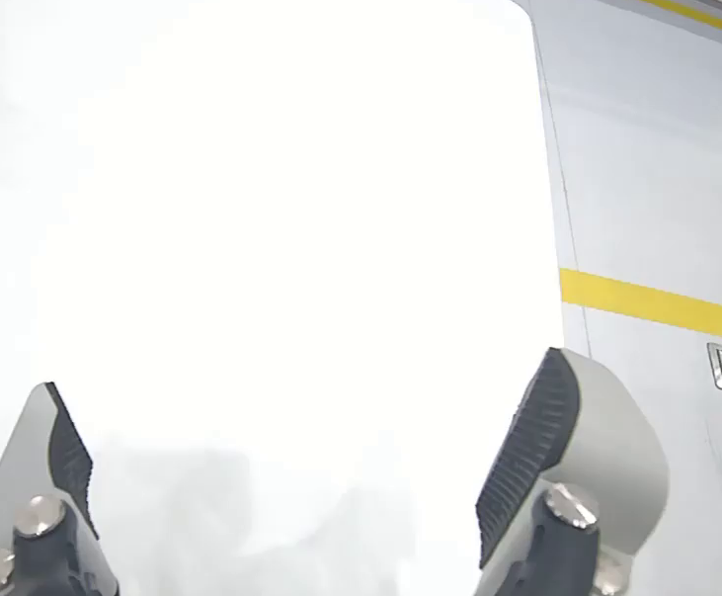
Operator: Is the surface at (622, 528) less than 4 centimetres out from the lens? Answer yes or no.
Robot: No.
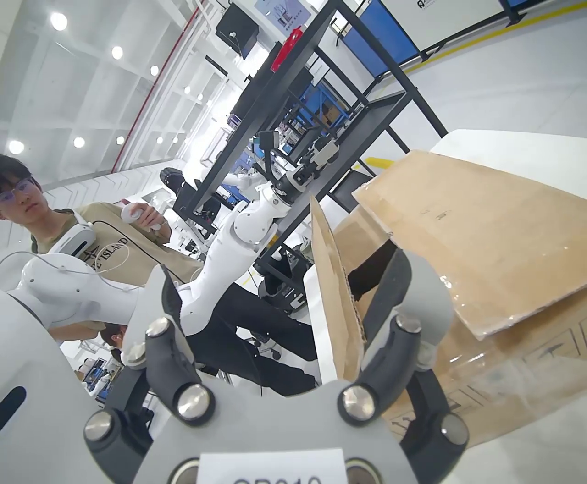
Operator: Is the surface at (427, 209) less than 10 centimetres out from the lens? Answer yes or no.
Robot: No.
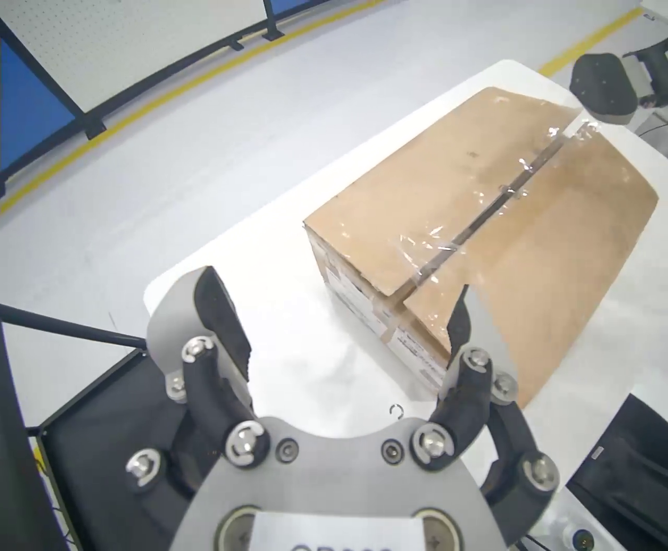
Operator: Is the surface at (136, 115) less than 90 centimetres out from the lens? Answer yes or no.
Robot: No.
